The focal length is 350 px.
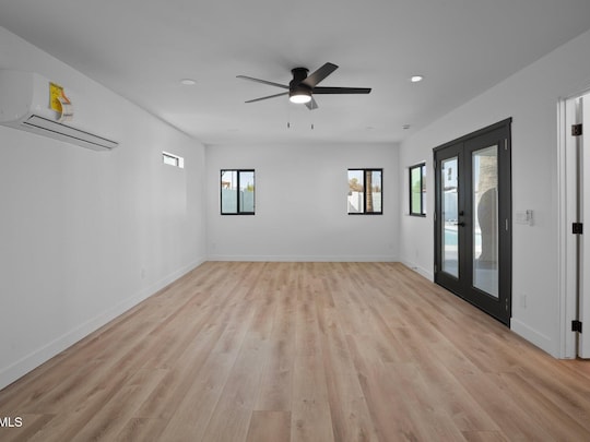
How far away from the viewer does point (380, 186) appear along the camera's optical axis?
25.7ft

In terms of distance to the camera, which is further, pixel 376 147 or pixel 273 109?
pixel 376 147

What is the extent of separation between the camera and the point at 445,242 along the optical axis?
5.38 meters

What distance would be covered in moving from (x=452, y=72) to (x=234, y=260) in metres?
5.79

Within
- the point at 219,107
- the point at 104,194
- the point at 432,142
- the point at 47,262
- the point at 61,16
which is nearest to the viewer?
the point at 61,16

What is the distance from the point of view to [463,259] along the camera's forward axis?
468cm

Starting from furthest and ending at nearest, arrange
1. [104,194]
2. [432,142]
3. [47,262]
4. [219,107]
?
1. [432,142]
2. [219,107]
3. [104,194]
4. [47,262]

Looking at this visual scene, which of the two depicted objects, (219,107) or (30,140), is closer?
(30,140)

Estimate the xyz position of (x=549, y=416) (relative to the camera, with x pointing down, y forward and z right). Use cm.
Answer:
(118, 208, 154)

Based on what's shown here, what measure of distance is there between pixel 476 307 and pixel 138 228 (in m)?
4.49

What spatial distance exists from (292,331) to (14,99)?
2.98 metres

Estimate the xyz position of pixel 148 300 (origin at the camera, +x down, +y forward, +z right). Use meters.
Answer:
(1.08, 4.70, -1.99)

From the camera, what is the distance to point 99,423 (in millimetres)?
2033

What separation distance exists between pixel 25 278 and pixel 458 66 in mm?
4208

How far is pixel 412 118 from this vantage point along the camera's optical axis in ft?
17.8

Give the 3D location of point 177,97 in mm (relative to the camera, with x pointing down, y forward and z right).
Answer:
(-1518, 4251, -1443)

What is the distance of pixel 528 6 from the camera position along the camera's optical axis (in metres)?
2.29

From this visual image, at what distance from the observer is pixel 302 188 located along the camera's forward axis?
7.83 meters

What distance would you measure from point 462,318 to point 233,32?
3728 mm

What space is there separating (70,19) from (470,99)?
4302 millimetres

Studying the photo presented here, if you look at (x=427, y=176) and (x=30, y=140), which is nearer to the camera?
(x=30, y=140)

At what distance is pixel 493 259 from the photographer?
4.01 meters

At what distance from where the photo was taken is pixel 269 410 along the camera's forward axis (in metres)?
2.16
